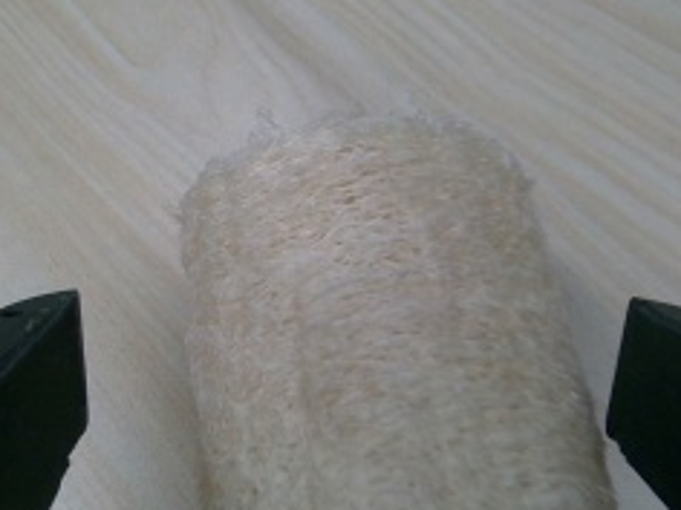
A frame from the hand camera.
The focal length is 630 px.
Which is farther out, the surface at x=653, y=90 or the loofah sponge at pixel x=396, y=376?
Given the surface at x=653, y=90 and the loofah sponge at pixel x=396, y=376, the farther one from the lens is the surface at x=653, y=90.

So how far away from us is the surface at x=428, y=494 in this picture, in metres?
The camera is separated from the surface at x=428, y=494 by 0.074 metres.

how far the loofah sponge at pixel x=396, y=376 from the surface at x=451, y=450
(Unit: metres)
The Euclidean distance from the loofah sponge at pixel x=396, y=376 to the surface at x=451, y=450 measures 0.011 metres.

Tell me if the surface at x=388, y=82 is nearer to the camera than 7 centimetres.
No

